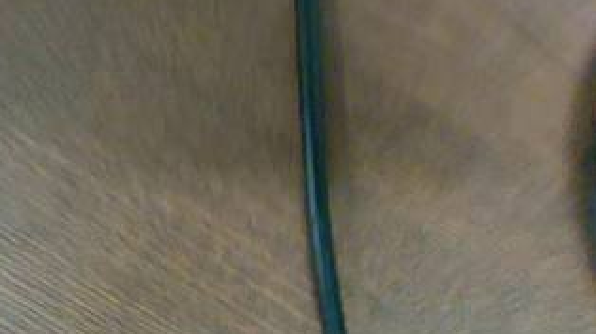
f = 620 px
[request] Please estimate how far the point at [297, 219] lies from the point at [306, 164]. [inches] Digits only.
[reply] 0.5
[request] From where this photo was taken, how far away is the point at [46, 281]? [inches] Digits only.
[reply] 5.8
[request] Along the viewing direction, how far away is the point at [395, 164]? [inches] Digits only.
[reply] 6.2
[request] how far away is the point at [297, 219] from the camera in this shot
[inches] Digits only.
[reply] 6.1
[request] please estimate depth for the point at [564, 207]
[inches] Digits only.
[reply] 6.3
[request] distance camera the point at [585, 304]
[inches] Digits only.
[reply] 6.2
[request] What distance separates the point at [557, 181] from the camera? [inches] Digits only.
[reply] 6.3
